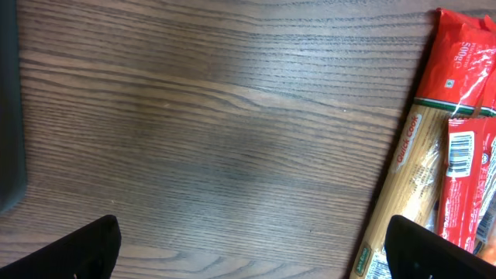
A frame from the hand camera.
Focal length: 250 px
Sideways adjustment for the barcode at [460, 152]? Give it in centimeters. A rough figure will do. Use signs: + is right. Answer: 15
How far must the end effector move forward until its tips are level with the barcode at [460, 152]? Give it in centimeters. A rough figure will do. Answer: 8
